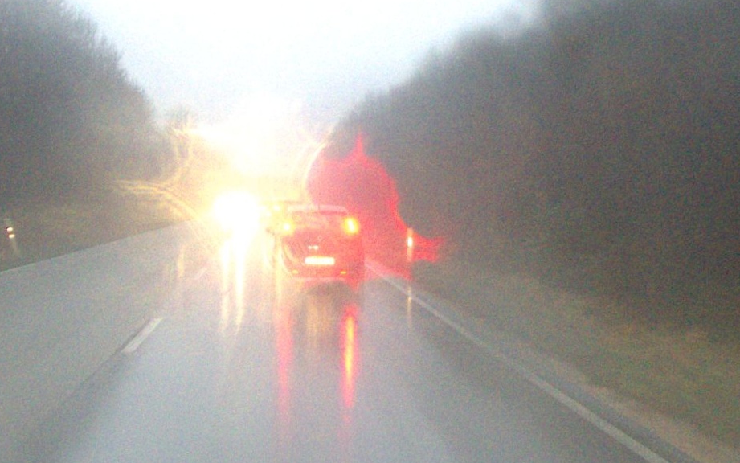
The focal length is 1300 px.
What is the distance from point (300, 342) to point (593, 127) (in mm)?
11054

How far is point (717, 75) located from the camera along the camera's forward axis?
22.2m

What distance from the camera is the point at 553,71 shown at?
4667cm

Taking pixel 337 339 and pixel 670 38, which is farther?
pixel 670 38

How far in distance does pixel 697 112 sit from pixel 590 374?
11.6 metres

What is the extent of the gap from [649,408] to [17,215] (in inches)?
909

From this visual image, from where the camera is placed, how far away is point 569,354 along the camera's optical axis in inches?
528

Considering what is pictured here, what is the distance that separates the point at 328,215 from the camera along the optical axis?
74.1 ft

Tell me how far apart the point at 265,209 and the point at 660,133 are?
35.8 m

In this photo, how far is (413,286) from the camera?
31452mm

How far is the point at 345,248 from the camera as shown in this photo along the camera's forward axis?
22.5m

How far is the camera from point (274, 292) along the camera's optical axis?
885 inches

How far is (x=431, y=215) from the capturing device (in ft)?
104

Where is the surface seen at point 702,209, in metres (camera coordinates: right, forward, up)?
(5.37, 21.26, 0.34)

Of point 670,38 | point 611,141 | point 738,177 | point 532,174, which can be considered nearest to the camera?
point 738,177

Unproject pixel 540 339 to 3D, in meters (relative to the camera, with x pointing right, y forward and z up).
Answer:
(1.96, 15.10, -1.19)

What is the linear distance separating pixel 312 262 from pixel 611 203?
10008mm

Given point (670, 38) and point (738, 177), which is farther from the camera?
point (670, 38)

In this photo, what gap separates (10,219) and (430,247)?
10.0m

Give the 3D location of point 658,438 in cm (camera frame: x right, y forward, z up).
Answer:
(194, 888, -133)

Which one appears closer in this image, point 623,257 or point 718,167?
point 718,167

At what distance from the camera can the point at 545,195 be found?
115 feet

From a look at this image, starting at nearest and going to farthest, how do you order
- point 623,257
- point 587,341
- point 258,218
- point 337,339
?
1. point 587,341
2. point 337,339
3. point 623,257
4. point 258,218
